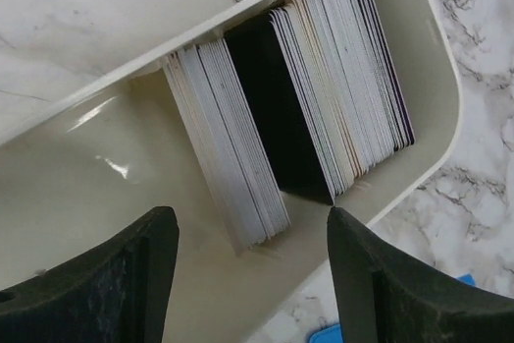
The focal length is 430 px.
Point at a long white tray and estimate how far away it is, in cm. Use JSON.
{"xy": [4, 212], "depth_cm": 17.6}
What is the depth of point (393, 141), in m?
0.20
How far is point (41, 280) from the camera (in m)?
0.09
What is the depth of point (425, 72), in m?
0.20
